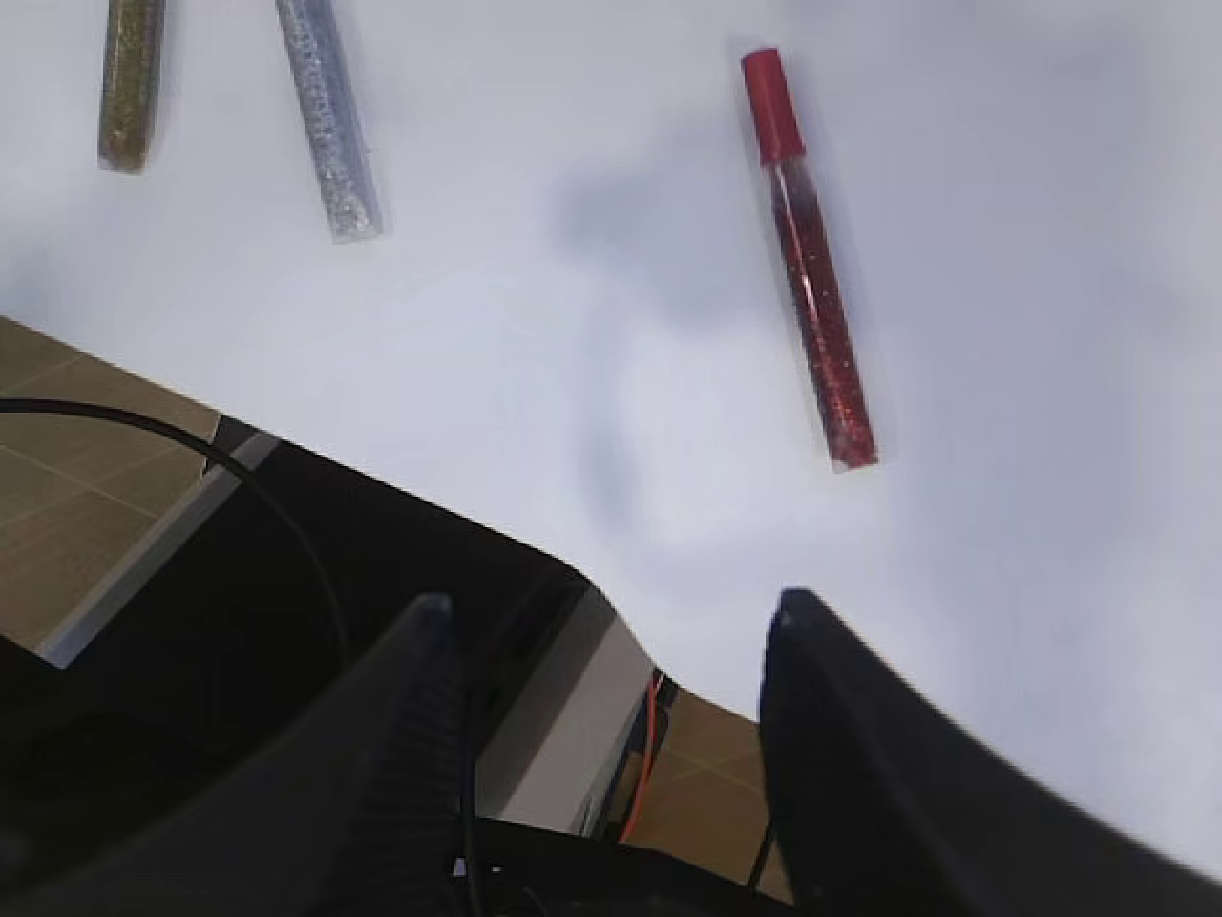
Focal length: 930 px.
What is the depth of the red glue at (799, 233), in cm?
28.0
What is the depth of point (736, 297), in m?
0.301
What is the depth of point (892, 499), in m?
0.302
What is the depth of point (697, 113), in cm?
29.5
